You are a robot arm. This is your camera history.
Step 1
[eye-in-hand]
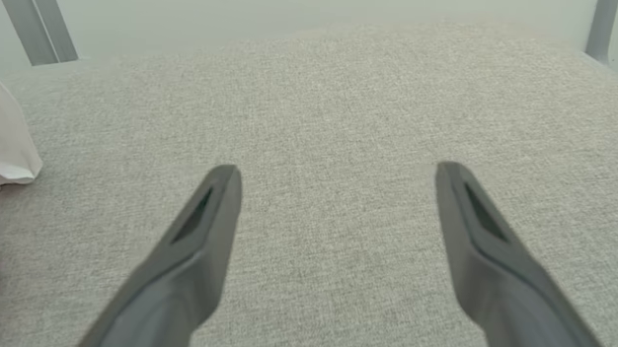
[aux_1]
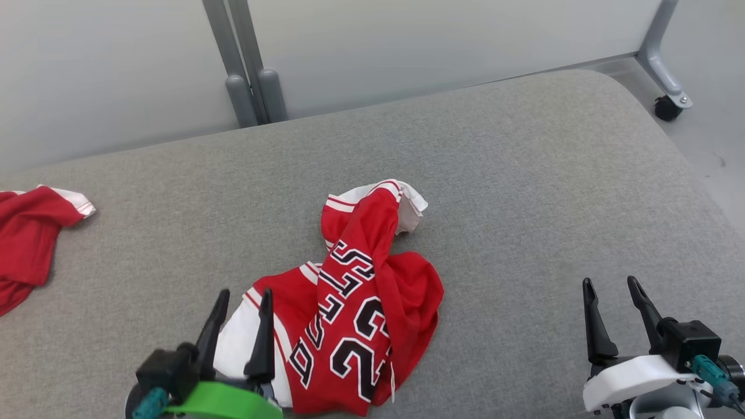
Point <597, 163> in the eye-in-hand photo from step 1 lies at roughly 27.7 cm from the camera.
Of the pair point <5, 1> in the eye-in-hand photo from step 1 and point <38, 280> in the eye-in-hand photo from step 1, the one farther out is point <5, 1> in the eye-in-hand photo from step 1.
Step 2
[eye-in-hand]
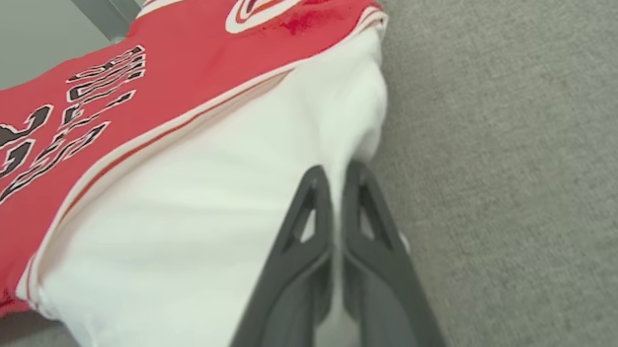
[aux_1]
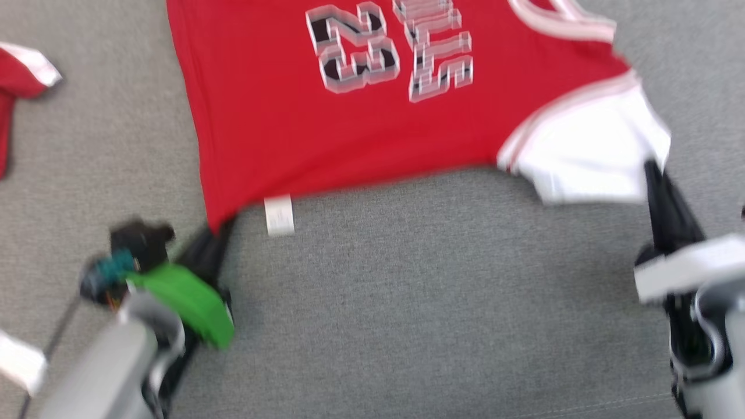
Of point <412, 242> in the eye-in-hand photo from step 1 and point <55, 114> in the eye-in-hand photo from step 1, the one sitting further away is point <55, 114> in the eye-in-hand photo from step 1.
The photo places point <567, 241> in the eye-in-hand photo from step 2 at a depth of 14.2 cm.
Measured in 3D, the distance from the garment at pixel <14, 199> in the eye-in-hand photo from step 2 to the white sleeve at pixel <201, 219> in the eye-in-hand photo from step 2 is 11.5 cm.
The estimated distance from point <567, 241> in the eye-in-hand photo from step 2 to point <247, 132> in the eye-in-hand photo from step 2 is 10.6 cm.
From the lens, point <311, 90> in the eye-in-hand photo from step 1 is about 35.8 cm away.
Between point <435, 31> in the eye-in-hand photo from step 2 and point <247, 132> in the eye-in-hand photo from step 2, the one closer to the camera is point <247, 132> in the eye-in-hand photo from step 2.
